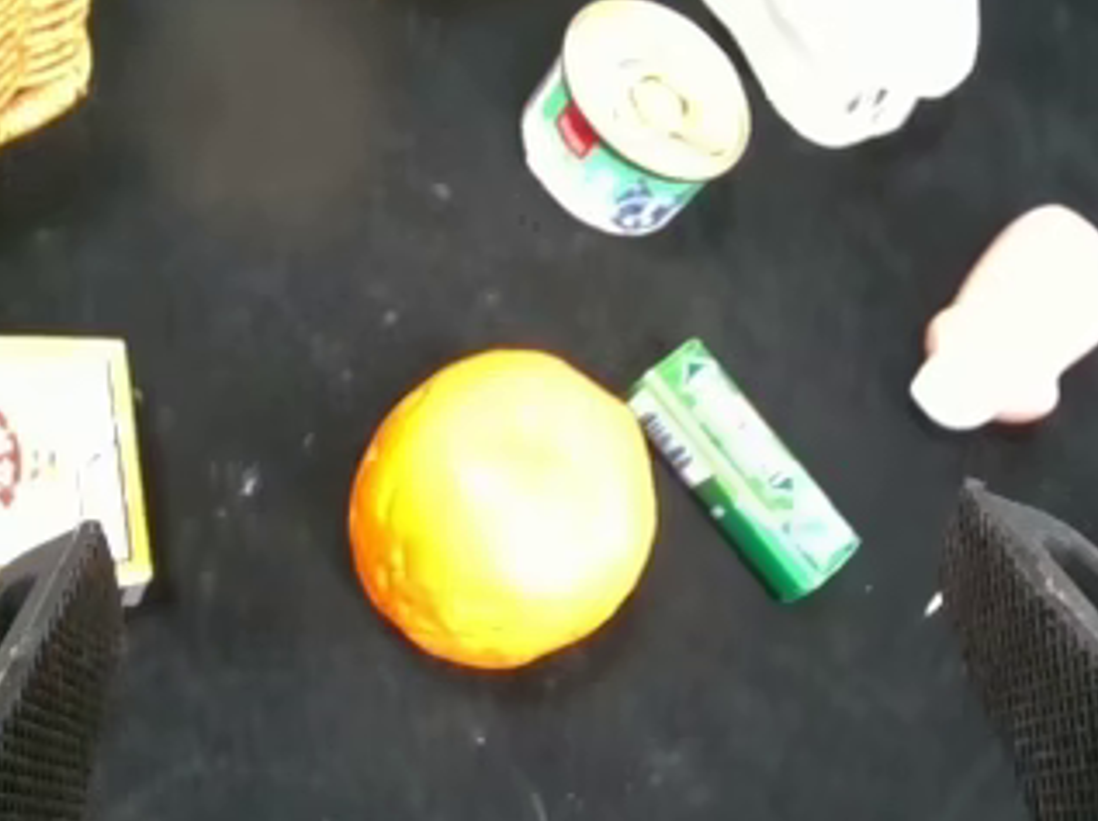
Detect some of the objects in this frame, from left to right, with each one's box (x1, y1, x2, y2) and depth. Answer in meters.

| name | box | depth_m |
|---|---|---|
| orange fruit | [350, 350, 658, 669] | 0.235 |
| small tin can | [627, 339, 859, 603] | 0.329 |

